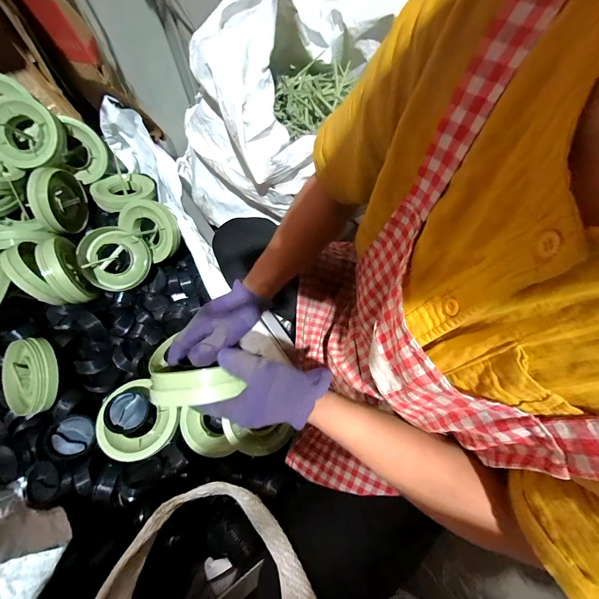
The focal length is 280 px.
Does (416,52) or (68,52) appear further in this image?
(68,52)

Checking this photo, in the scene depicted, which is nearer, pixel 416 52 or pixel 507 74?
pixel 507 74

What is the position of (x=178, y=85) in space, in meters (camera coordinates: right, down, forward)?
(-0.314, -0.554, 0.719)

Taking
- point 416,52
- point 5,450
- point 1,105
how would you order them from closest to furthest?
point 416,52
point 5,450
point 1,105

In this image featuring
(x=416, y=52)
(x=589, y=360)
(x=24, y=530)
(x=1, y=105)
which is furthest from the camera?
(x=1, y=105)

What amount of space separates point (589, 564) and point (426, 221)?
0.22 meters

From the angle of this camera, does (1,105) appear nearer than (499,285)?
No

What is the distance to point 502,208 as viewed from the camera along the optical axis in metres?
0.16

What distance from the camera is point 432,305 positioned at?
216mm

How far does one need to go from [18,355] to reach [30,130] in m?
0.46

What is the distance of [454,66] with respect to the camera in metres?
0.17

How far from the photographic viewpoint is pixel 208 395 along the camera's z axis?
0.28 metres

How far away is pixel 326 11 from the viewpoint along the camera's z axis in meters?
0.64

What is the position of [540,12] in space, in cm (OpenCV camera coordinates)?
(11.8, -14.0, 13.6)

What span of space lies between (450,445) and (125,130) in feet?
2.67

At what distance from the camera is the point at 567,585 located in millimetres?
164

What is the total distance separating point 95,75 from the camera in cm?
52.0

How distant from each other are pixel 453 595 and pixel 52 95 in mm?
1200

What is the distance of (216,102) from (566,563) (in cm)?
65.7

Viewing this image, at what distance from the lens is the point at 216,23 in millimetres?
485

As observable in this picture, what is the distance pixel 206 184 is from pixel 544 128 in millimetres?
651

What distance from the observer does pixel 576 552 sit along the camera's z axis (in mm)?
160

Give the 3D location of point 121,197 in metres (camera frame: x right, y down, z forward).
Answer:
(-0.403, -0.231, 0.627)
